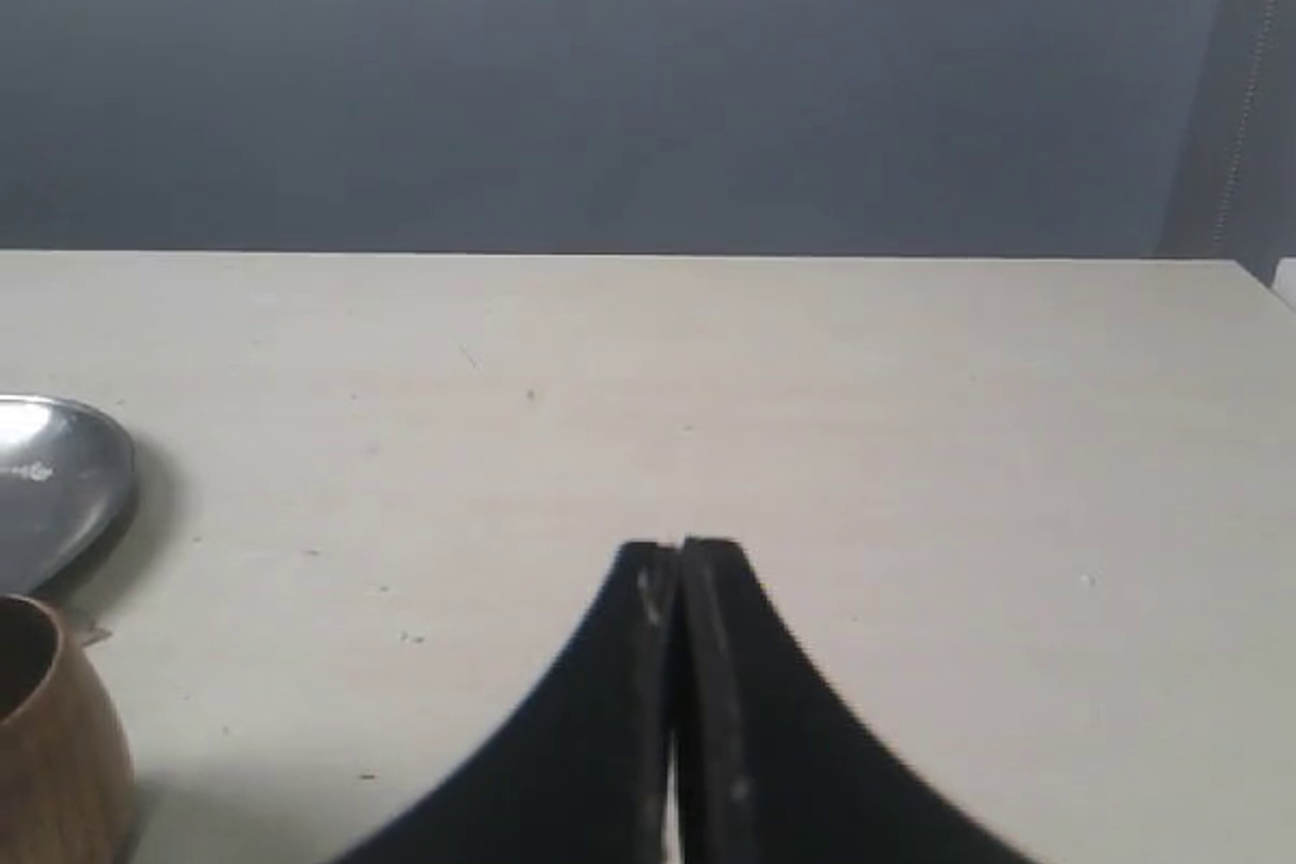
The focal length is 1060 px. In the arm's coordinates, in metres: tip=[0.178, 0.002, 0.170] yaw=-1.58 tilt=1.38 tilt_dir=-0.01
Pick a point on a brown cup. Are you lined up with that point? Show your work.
Brown cup: pixel (65, 752)
Spot straight below the gripper: below the picture
Gap right in the picture ≈ -0.156 m
Gap up in the picture ≈ 0.092 m
Picture right, in the arm's axes = (cos(yaw), sin(yaw)) = (cos(-1.58), sin(-1.58)) = (-0.009, -1.000)
Picture up, in the arm's axes = (-sin(yaw), cos(yaw)) = (1.000, -0.009)
Move = gap right × picture right + gap up × picture up = -0.156 × (-0.009, -1.000) + 0.092 × (1.000, -0.009) = (0.093, 0.155) m
New position = tip + move = (0.178, 0.002) + (0.093, 0.155) = (0.271, 0.157) m
Distance to move = √(0.093² + 0.155²) = 0.181 m
Lined up (within 0.02 m)? 0.181 ≥ 0.02, so no
